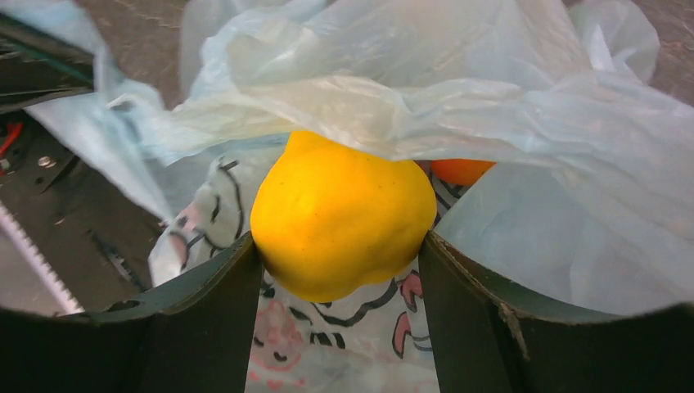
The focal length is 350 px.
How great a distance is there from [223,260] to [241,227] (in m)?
0.06

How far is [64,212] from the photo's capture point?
1.048 feet

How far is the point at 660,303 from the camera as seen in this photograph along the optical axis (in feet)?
0.79

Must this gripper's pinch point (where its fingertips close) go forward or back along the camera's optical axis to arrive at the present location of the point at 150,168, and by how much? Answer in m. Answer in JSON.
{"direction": "forward", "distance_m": 0.036}

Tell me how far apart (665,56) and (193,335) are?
13.09 inches

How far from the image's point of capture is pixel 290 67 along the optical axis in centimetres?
16.6

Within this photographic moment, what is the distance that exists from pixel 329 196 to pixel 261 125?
0.06 meters

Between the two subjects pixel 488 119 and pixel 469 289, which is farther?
pixel 488 119

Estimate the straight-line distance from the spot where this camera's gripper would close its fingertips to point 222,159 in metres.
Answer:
0.07

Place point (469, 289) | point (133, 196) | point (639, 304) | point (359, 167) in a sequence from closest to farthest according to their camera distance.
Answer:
point (469, 289)
point (359, 167)
point (133, 196)
point (639, 304)

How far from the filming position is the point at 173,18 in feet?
1.05

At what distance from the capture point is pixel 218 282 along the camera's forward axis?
0.298 feet

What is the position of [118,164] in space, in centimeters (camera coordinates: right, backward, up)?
(-11.8, -18.2, 1.7)

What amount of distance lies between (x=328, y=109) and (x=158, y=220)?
23.5 centimetres

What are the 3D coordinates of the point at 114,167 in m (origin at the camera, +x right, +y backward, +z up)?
(-0.120, -0.183, 0.016)

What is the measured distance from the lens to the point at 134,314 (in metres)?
0.06

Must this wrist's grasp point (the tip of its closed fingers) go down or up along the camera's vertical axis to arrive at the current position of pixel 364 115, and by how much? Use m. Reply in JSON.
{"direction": "up", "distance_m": 0.049}

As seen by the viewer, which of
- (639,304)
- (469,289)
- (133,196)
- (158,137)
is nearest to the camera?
(469,289)

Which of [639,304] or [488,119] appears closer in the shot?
[488,119]

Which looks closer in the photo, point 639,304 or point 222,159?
point 222,159

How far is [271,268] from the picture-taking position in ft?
0.43

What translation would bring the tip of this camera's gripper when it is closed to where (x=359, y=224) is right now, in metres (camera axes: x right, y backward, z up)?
(0.006, 0.030, 0.008)

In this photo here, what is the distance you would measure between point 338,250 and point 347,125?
0.05 meters

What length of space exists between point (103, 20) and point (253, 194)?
0.30 m

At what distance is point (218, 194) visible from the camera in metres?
0.17

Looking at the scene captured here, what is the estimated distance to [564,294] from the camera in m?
0.25

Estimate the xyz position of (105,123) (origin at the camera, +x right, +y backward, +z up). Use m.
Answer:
(-0.123, -0.179, 0.038)
